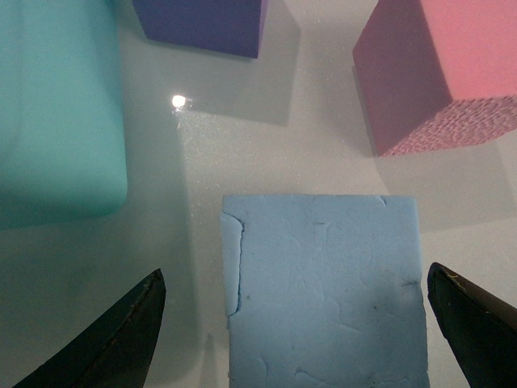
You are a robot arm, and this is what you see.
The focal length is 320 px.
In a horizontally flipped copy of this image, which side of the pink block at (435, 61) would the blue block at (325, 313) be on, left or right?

right

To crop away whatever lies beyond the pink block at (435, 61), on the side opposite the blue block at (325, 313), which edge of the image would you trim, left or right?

right

